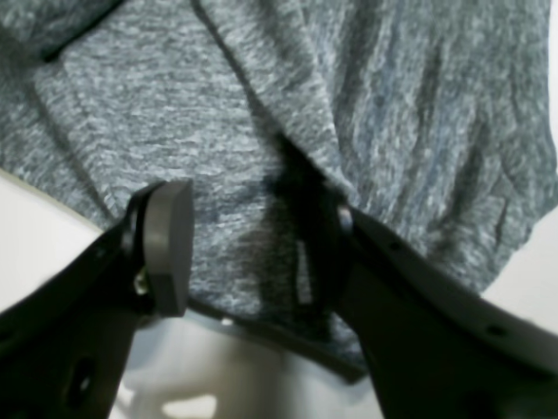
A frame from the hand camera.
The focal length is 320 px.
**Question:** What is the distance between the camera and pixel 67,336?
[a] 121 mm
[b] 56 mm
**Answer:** b

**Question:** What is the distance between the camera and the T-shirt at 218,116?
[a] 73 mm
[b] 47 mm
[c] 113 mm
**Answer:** c

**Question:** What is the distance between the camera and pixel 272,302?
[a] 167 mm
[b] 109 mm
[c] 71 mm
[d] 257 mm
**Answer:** b

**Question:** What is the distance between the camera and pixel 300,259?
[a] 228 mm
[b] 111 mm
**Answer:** b

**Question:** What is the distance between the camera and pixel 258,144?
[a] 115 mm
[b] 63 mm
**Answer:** a

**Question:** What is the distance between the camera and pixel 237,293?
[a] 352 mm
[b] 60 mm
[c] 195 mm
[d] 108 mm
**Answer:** d

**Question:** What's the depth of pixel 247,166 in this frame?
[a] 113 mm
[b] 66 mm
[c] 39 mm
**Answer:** a

